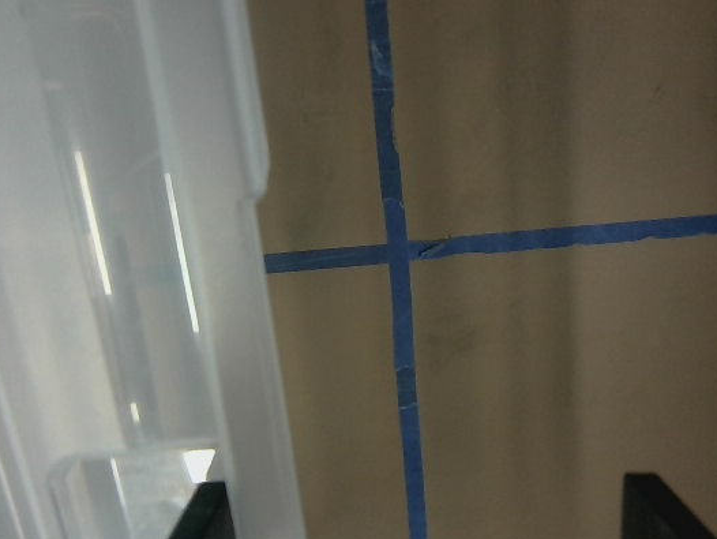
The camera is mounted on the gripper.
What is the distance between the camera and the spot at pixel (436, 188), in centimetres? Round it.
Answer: 30 cm
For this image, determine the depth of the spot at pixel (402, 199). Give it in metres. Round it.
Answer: 0.30 m
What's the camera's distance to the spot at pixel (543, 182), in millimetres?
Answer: 296 mm
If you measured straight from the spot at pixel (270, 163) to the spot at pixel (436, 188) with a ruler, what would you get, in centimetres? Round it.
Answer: 8 cm
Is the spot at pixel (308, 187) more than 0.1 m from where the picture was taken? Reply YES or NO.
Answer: YES
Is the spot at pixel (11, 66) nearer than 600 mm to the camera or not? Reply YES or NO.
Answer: YES
